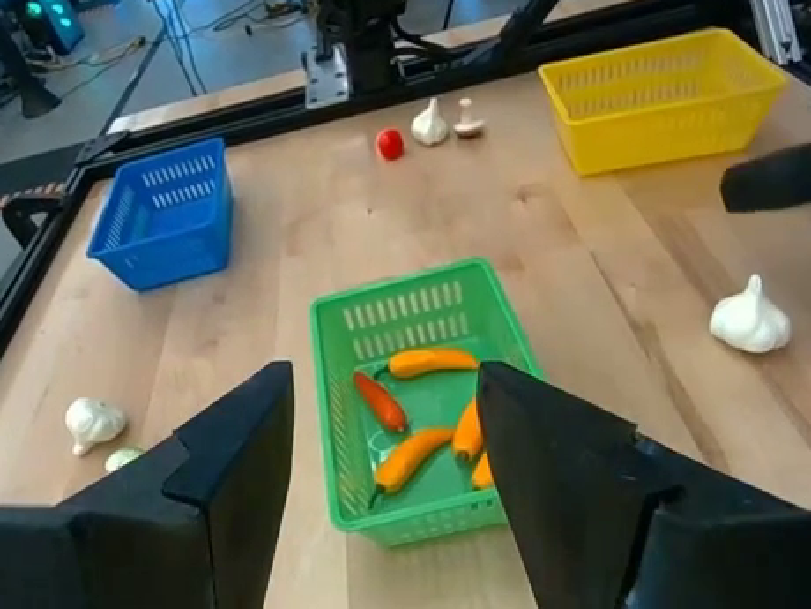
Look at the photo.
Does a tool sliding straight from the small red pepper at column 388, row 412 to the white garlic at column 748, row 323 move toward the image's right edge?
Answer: yes
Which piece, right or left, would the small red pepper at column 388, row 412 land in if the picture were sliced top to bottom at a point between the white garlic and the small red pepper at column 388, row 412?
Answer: left
